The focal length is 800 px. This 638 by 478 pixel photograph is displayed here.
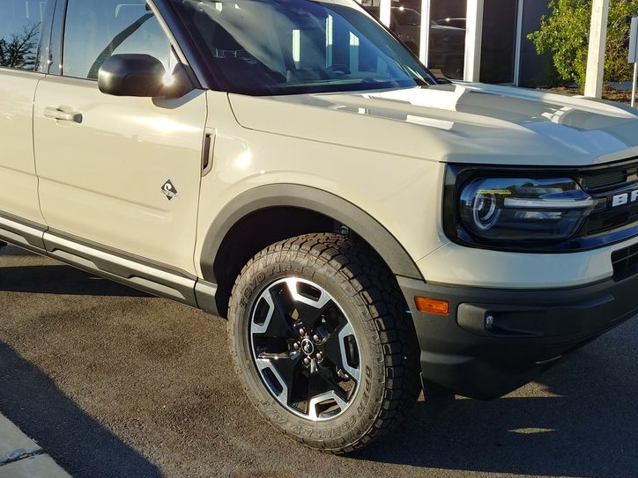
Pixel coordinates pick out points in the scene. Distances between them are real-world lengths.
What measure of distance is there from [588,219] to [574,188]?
14 cm

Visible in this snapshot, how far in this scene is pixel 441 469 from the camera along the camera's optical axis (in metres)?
3.20

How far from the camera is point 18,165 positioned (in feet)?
14.3

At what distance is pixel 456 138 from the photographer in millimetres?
2846

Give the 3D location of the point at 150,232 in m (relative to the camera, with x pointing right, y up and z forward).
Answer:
(-0.79, 0.03, 3.72)

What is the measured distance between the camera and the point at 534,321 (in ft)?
9.05

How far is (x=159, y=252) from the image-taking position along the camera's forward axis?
12.2 feet

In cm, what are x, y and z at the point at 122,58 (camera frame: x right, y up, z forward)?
(-84, 78, 340)

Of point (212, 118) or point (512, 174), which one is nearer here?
point (512, 174)

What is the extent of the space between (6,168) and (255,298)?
1973 millimetres

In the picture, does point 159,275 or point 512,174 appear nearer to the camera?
point 512,174

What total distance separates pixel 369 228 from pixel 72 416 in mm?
1639

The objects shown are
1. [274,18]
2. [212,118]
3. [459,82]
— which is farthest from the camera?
[459,82]

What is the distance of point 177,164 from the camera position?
11.5 feet

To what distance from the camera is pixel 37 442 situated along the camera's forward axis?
331cm

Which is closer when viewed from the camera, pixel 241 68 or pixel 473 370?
pixel 473 370

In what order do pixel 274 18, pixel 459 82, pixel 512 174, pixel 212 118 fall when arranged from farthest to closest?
pixel 459 82, pixel 274 18, pixel 212 118, pixel 512 174

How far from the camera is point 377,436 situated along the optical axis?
122 inches

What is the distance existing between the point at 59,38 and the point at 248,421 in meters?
2.25

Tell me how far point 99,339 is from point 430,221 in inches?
93.4

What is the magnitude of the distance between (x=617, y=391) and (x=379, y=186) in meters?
1.81

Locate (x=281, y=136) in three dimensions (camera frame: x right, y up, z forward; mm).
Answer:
(-150, 410, 3201)

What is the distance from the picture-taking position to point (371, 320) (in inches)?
116
